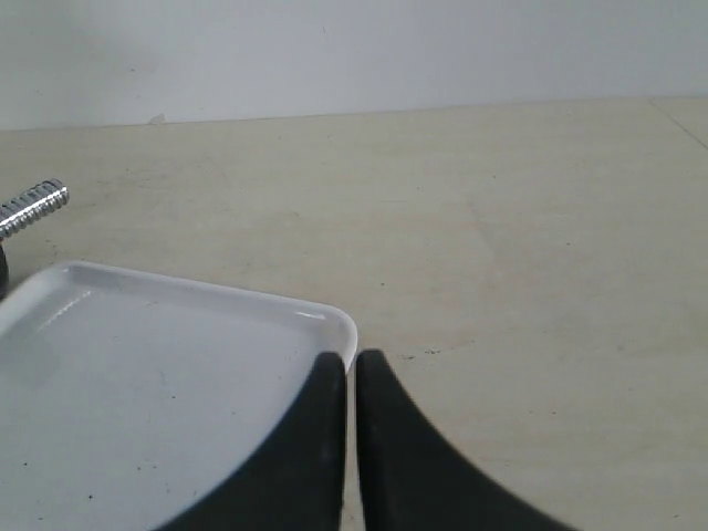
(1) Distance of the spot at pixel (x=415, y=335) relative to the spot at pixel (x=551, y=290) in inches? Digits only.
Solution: 4.3
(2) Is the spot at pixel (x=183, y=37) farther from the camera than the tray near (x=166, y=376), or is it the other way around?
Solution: spot at pixel (x=183, y=37)
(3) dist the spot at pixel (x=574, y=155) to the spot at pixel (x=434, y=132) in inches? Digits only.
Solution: 6.0
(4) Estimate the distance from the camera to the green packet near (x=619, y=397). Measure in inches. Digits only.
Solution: no green packet in this image
